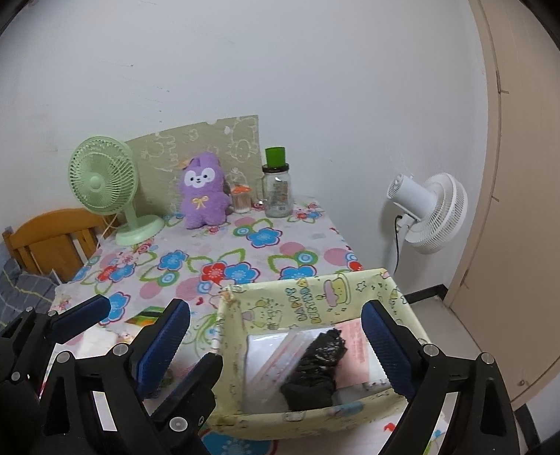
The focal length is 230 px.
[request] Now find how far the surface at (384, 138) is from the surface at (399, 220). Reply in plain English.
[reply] I'd say 29.3 centimetres.
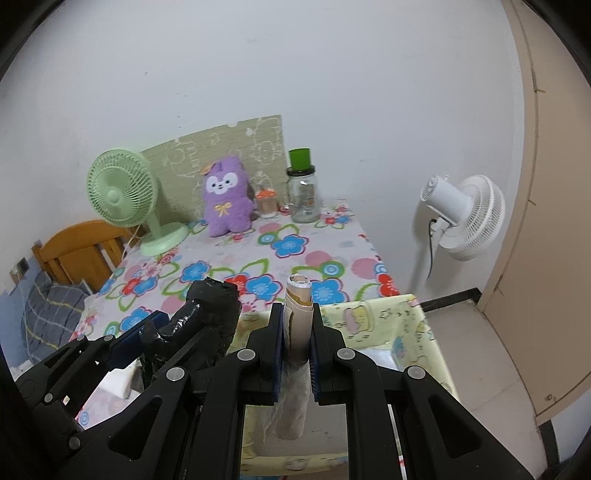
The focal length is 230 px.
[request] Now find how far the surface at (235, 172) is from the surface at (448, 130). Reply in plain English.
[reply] I'd say 72.2 centimetres.
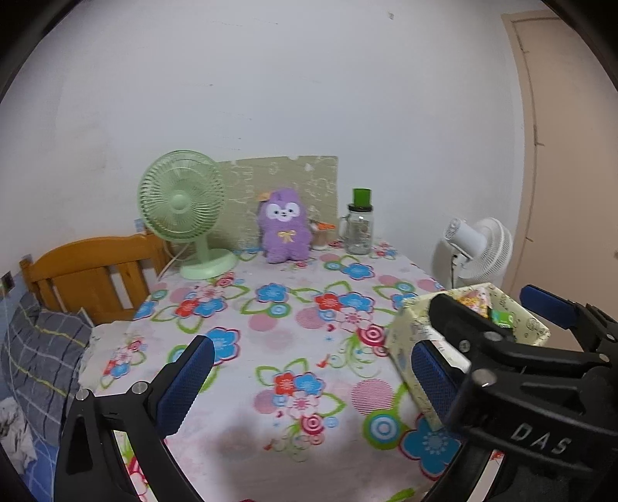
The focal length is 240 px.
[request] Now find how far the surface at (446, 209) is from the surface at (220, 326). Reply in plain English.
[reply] I'd say 91.3 centimetres.
